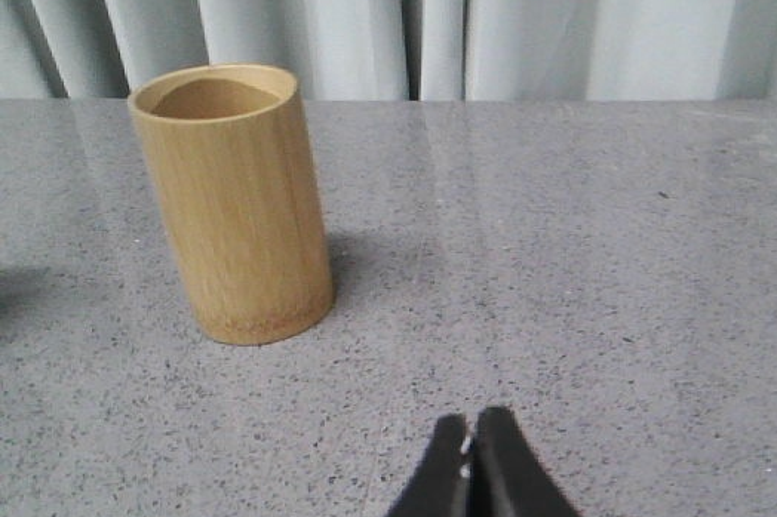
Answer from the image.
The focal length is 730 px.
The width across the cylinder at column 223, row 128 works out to 7.5 centimetres.
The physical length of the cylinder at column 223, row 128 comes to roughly 14.8 centimetres.
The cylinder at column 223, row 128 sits 32.3 centimetres from the camera.
